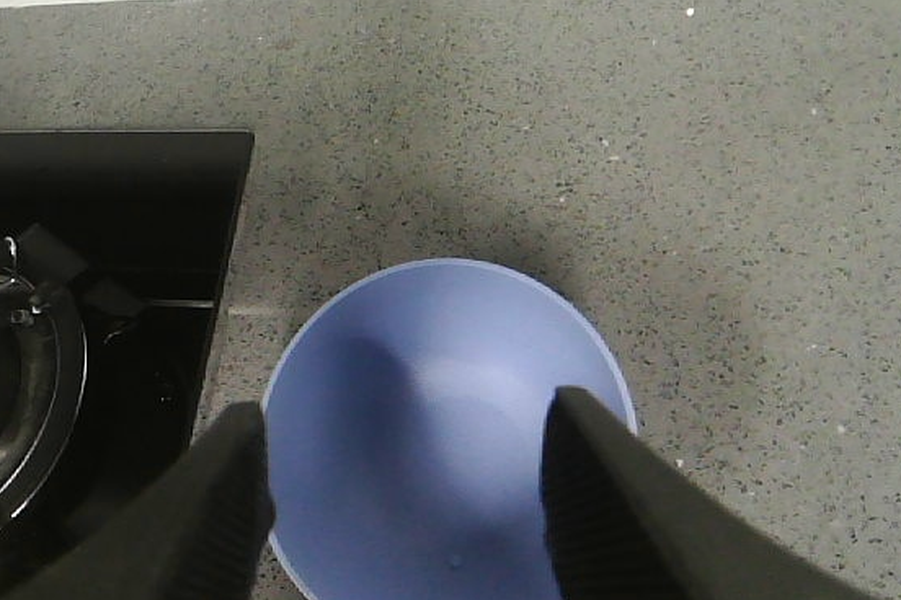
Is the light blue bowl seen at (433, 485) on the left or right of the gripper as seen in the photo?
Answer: right
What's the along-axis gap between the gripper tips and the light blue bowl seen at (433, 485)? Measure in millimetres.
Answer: around 197 mm
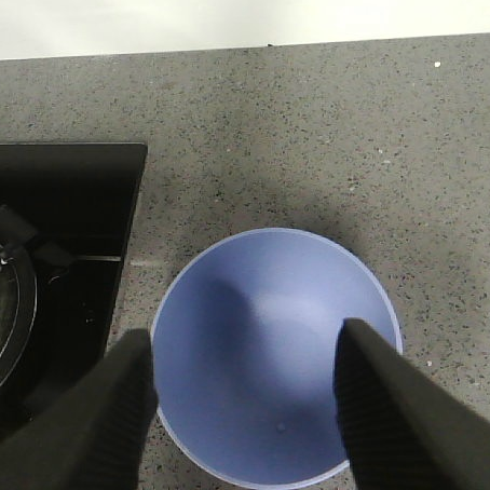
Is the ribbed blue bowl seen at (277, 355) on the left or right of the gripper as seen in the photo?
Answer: right
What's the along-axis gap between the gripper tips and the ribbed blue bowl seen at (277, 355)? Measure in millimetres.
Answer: around 210 mm
